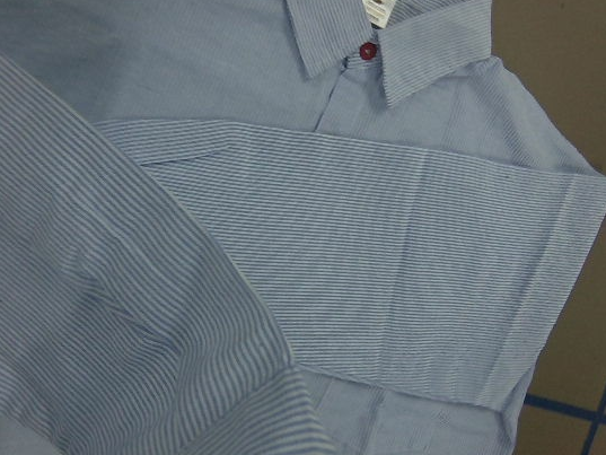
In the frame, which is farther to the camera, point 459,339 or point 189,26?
point 459,339

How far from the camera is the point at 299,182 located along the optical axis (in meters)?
0.36

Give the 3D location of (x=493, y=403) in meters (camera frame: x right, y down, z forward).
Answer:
(0.161, 0.148, 0.446)

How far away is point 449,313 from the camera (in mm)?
423

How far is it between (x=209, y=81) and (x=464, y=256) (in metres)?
0.24

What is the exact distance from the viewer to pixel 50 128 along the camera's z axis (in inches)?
8.24

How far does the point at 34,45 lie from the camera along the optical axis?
29.7 centimetres

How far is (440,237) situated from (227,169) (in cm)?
17.8

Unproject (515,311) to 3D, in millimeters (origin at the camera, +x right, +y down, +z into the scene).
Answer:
(178, 70, 442)

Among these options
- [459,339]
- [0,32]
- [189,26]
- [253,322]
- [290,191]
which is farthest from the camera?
[459,339]

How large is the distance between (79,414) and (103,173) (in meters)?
0.11

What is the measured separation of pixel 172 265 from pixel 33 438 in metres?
0.19

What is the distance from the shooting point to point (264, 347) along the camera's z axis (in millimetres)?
194

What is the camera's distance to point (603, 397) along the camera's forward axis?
51.4 centimetres

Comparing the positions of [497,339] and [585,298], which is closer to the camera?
[497,339]

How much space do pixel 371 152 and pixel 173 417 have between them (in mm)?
241

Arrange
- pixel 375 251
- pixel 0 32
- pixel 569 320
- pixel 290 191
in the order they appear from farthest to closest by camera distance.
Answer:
pixel 569 320, pixel 375 251, pixel 290 191, pixel 0 32

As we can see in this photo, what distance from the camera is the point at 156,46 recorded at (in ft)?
1.05

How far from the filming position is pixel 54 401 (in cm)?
24.2

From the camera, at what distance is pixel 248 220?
0.35 m

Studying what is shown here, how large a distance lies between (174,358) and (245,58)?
0.21 m

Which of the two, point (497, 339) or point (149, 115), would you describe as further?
point (497, 339)

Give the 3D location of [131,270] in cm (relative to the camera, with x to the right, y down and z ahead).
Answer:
(-7.0, 1.8, 21.6)
